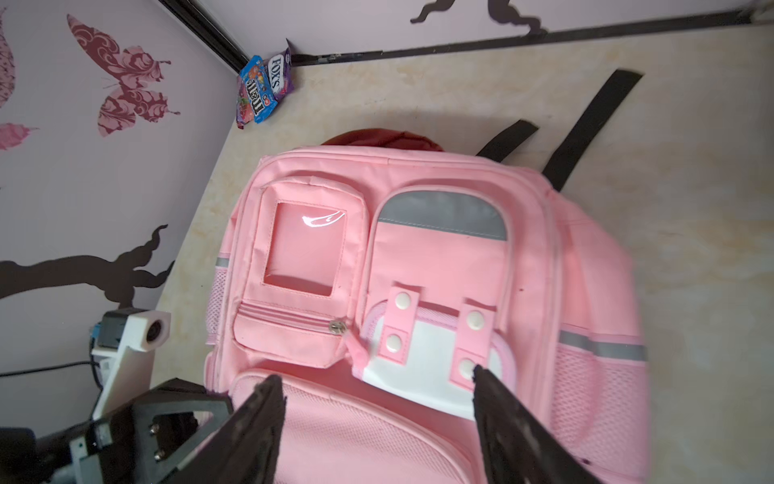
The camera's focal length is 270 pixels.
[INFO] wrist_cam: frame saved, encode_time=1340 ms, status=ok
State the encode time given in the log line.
1340 ms
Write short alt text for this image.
A robot gripper's black fingers reach over a pink backpack lying on a beige surface.
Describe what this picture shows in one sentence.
A pink backpack with black straps lies on a beige surface beside pale walls decorated with butterflies and dark branch-like shapes, with a small colourful wrapper in the corner and black gripper fingers in the foreground.
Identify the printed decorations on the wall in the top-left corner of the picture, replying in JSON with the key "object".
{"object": "butterflies"}
